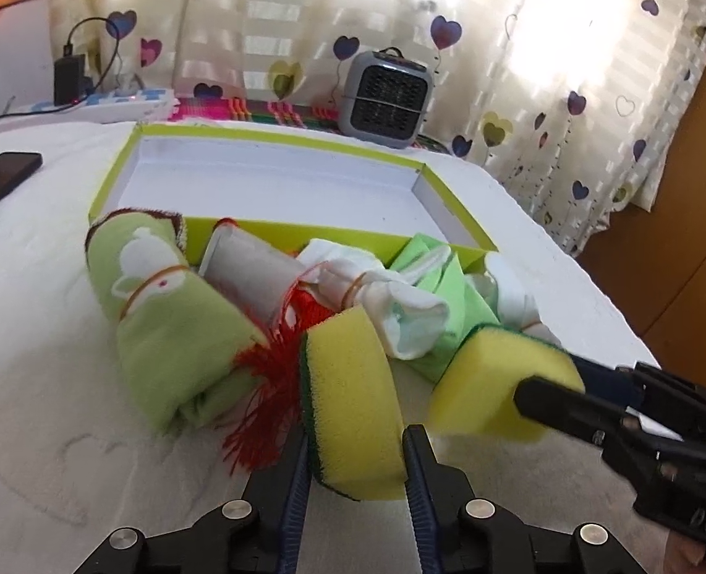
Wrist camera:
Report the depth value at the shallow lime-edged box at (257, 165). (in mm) 329 mm
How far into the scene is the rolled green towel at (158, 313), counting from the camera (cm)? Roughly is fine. 14 cm
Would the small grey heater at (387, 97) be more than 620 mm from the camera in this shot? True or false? false
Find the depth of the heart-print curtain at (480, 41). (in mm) 544 mm
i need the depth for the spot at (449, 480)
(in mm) 82 mm
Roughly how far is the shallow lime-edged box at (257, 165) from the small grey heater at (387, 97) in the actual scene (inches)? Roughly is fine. 10 in
